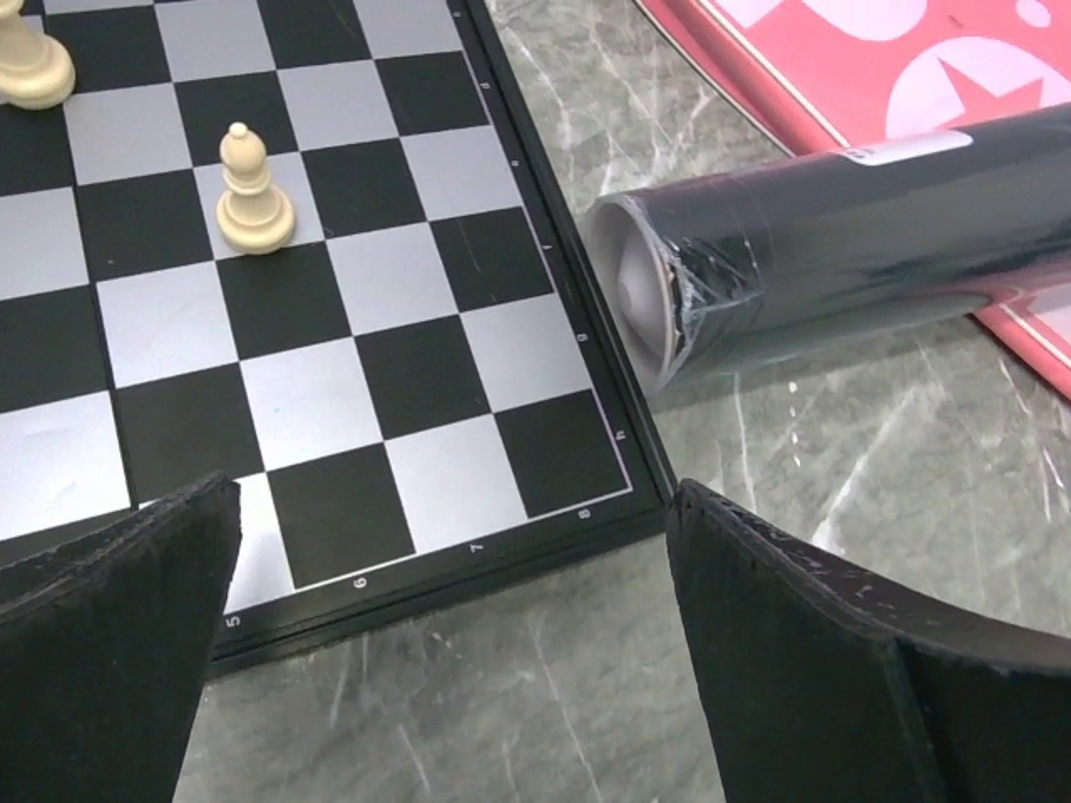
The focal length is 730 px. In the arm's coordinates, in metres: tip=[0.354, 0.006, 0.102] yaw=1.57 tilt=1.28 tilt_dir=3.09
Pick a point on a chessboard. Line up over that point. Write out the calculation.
Chessboard: at (49, 358)
Going straight down, the gripper lands at: (426, 551)
Offset right in the picture ≈ -0.113 m
Offset up in the picture ≈ 0.050 m
Picture right, in the arm's axes = (cos(yaw), sin(yaw)) = (cos(1.57), sin(1.57)) = (0.001, 1.000)
Picture up, in the arm's axes = (-sin(yaw), cos(yaw)) = (-1.000, 0.001)
Move = offset right · picture right + offset up · picture up = -0.113 · (0.001, 1.000) + 0.050 · (-1.000, 0.001) = (-0.050, -0.113) m
Goal = tip + move = (0.354, 0.006) + (-0.050, -0.113) = (0.304, -0.107) m
Distance to move = √((-0.050)² + (-0.113)²) = 0.124 m
Lined up already (within 0.02 m)? 0.124 ≥ 0.02, so no
